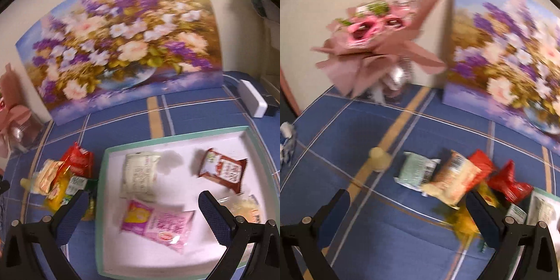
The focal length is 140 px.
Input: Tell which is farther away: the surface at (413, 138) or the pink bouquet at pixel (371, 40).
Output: surface at (413, 138)
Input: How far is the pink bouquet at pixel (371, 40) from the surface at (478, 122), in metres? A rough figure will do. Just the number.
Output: 0.32
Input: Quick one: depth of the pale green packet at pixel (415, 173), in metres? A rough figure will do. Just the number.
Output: 0.24
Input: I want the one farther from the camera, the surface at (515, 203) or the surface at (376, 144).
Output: surface at (376, 144)
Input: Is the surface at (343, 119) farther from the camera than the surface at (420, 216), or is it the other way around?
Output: surface at (343, 119)
